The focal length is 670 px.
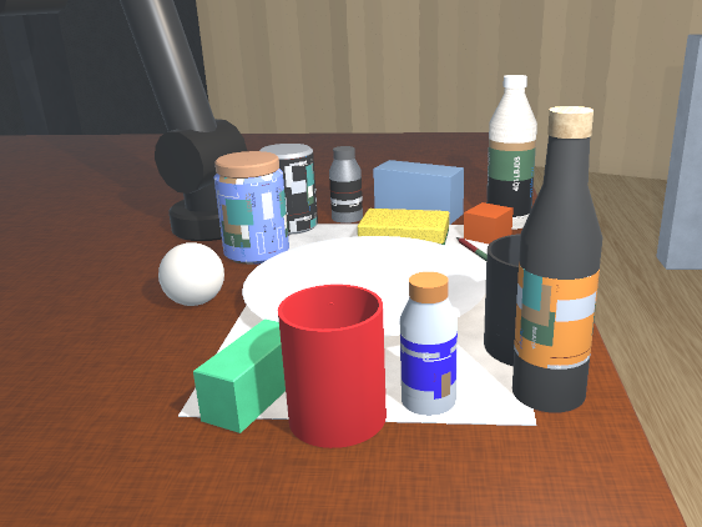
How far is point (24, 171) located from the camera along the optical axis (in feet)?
4.269

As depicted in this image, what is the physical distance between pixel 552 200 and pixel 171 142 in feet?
1.854

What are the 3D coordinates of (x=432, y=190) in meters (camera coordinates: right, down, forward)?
(0.112, -0.101, 0.924)

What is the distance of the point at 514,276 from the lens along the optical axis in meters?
0.554

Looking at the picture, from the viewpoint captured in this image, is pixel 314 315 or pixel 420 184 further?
pixel 420 184

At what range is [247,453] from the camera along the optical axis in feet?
1.638

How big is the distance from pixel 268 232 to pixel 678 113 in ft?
6.133

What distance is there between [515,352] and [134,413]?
0.311 metres

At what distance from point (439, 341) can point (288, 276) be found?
30.1 centimetres

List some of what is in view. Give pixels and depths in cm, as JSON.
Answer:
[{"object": "bottle", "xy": [513, 151], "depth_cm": 86.3}, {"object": "jar", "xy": [251, 206], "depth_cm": 79.7}, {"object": "block", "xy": [242, 379], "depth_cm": 51.1}]

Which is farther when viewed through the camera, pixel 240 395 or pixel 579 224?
pixel 240 395

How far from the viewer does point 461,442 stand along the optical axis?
49.5 cm

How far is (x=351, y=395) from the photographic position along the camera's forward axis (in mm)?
482

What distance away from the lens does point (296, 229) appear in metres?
0.917

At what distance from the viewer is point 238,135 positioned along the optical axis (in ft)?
3.042

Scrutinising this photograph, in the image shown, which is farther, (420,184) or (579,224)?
(420,184)

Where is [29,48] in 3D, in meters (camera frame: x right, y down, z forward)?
(-1.009, -0.677, 2.198)

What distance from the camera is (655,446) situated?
1443 millimetres
